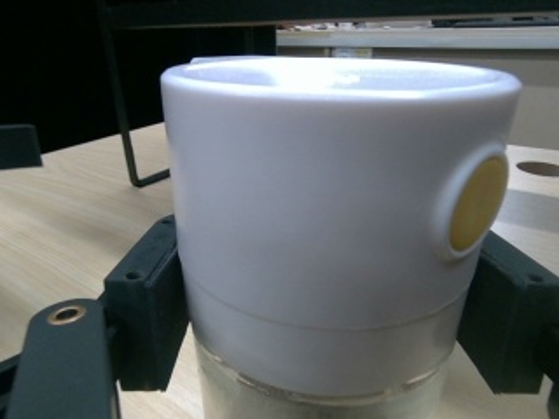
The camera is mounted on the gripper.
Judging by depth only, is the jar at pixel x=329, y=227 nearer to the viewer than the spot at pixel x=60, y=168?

Yes

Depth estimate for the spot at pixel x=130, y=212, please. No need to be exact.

0.43 metres

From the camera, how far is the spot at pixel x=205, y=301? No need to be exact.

0.07 metres

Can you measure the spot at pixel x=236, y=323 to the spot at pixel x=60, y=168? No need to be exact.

0.61 metres

